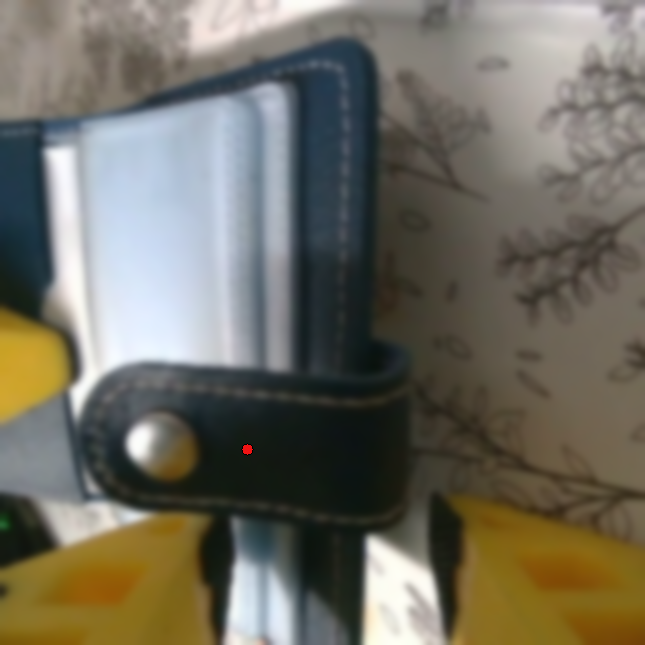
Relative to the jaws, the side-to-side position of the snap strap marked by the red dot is 1.1 cm to the left.
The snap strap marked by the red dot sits 6.3 cm from the camera.
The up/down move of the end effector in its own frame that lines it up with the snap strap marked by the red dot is 3.1 cm up.
